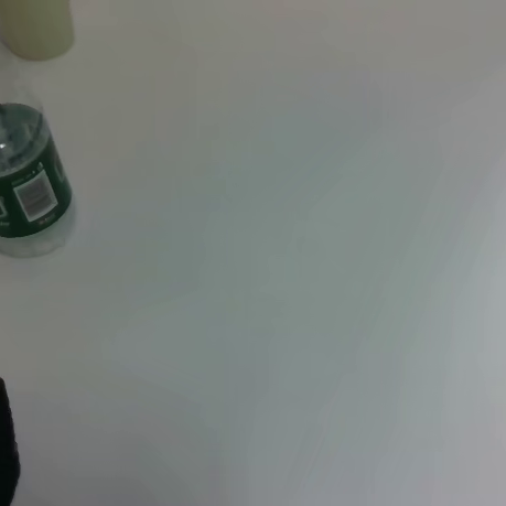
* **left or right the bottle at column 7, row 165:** left
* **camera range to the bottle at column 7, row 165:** 0.37 m
